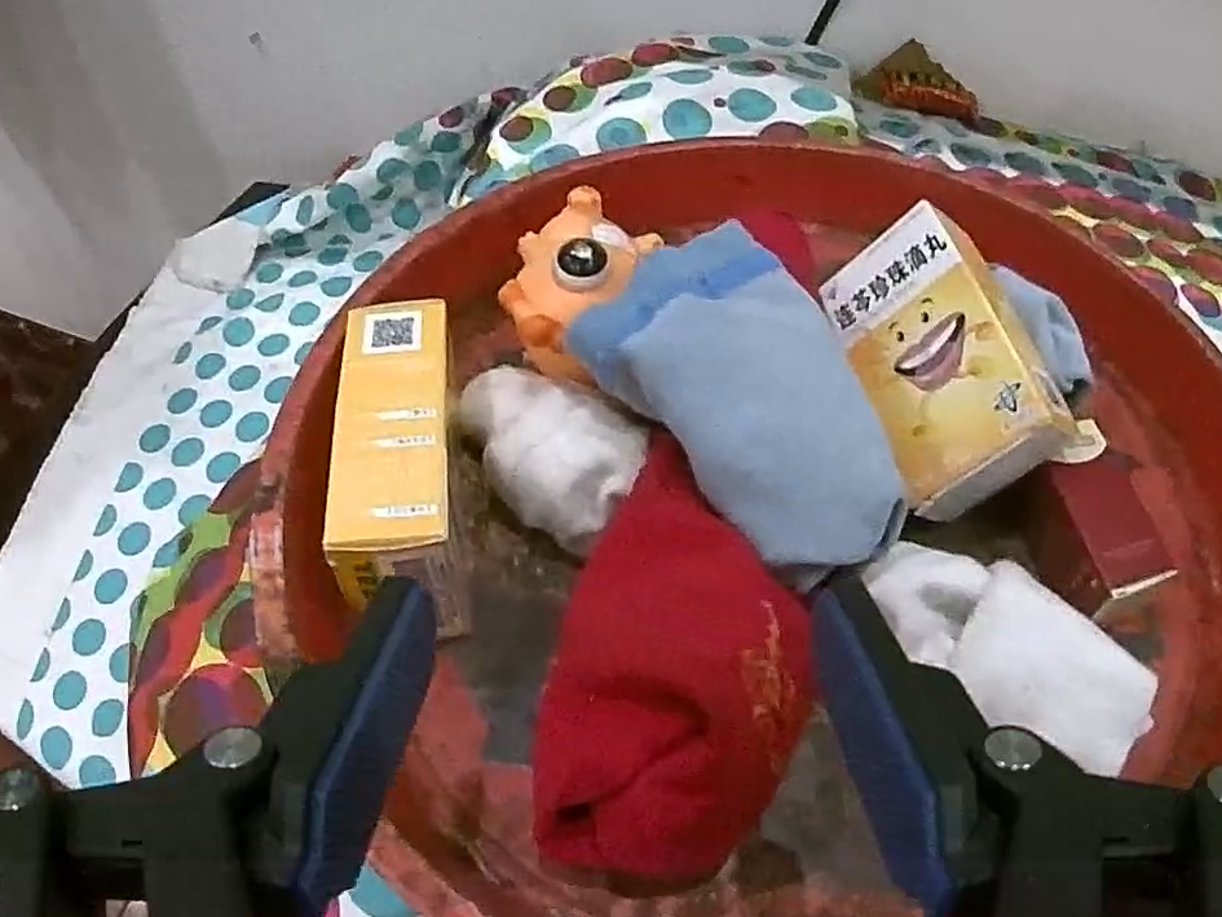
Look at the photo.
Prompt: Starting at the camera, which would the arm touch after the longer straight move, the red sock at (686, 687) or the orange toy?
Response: The orange toy

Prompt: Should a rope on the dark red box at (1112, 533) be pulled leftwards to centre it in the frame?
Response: Yes

